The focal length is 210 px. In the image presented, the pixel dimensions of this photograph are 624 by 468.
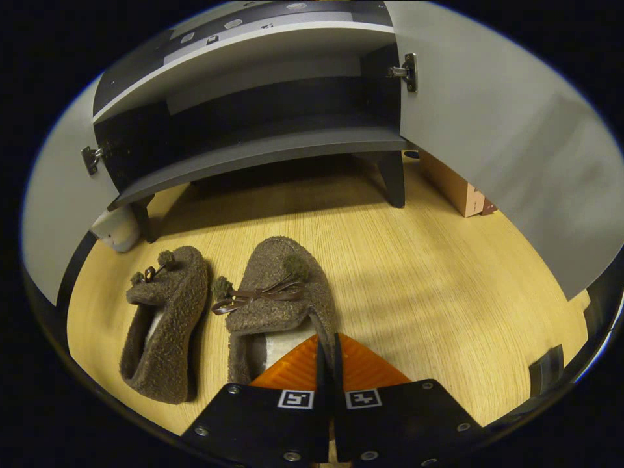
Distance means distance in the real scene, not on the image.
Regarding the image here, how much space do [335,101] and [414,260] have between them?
0.449m

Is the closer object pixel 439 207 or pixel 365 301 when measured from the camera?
pixel 365 301

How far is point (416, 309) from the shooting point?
193 mm

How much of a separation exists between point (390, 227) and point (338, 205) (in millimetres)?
102

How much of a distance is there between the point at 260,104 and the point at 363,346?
54.6 cm

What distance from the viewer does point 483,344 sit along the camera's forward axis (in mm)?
137

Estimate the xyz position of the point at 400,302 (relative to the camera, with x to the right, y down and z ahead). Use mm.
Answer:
(97, 87, 204)

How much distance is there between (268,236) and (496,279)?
346 mm

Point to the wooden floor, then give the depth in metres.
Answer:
(461,292), 0.194 metres

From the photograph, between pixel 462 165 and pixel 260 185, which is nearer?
pixel 462 165

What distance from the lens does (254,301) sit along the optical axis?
0.144 metres

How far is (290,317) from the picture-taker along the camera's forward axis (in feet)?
0.424

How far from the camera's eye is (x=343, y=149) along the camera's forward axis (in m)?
0.234

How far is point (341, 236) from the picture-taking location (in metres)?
0.294

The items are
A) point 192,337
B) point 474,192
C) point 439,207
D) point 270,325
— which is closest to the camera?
point 270,325

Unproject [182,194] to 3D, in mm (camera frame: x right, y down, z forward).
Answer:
(-363, -126, 491)

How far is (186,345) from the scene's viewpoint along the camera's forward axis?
0.534 ft

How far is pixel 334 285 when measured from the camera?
0.771ft
